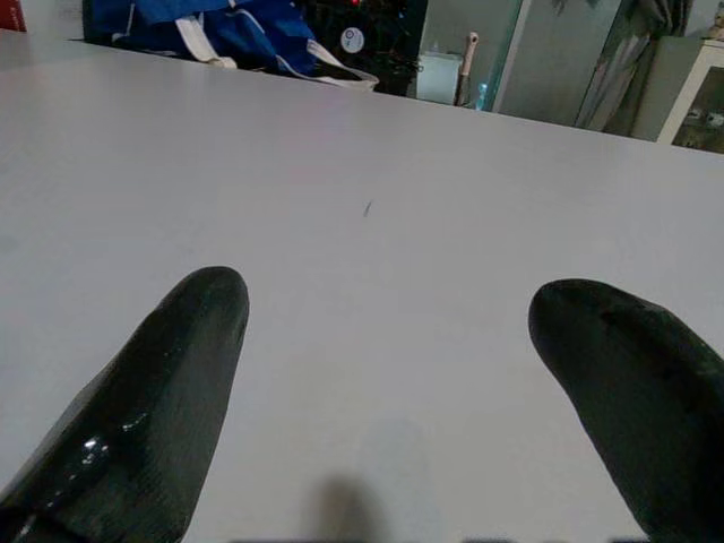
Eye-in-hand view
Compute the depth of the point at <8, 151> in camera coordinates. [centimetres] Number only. 30.7
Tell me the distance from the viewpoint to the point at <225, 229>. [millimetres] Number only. 257
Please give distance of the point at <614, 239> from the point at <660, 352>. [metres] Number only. 0.292
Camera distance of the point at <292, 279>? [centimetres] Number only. 22.3
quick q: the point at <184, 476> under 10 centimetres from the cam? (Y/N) Y
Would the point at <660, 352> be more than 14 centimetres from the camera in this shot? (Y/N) N
